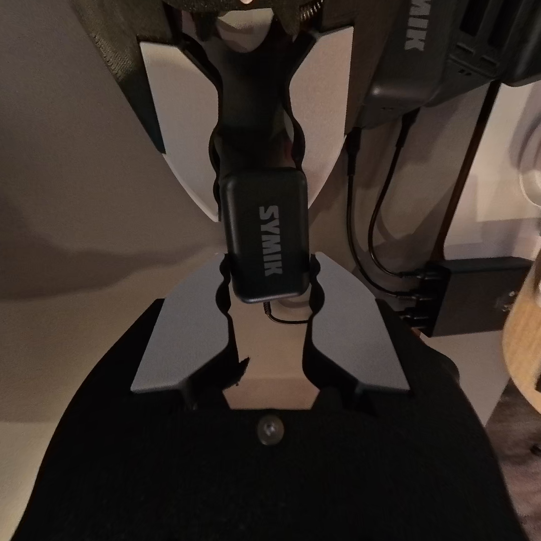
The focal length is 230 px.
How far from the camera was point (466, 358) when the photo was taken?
0.266 m

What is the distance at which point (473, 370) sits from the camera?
0.899 ft

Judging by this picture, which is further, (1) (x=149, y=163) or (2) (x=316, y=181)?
(1) (x=149, y=163)

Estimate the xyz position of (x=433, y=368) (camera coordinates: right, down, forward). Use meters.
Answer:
(0.048, 0.029, 0.066)

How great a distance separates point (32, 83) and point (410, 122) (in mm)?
247

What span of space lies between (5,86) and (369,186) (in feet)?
0.804

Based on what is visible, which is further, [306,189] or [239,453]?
[306,189]

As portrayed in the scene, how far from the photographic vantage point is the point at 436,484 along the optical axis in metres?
0.042

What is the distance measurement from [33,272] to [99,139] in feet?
0.348

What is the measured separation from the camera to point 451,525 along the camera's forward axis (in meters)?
0.038

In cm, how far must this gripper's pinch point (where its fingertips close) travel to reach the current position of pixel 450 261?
17.9

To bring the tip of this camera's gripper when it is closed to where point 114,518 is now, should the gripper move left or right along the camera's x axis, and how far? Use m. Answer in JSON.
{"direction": "left", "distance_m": 0.026}

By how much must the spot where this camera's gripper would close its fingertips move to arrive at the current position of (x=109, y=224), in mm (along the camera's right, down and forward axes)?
(-115, -24, 19)

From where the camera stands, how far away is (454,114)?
0.594 ft

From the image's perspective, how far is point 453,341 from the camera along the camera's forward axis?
0.254m

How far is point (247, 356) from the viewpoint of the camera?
21.5 cm

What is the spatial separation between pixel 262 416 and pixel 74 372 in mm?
219

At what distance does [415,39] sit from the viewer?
0.354ft

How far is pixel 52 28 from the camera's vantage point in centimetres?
12.9

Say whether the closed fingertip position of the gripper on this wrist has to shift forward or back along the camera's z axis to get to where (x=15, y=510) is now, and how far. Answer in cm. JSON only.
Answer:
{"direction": "forward", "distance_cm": 7.6}

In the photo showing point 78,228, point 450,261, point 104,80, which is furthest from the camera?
point 450,261

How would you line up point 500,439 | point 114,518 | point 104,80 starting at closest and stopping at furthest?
point 114,518
point 104,80
point 500,439

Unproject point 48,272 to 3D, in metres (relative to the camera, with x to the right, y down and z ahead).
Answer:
(-0.161, 0.002, 0.165)

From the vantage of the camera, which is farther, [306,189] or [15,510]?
[15,510]

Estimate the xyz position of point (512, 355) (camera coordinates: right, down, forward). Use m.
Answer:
(0.144, 0.051, 0.135)

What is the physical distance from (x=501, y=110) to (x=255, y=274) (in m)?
0.242

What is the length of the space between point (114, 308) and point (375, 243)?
0.741ft
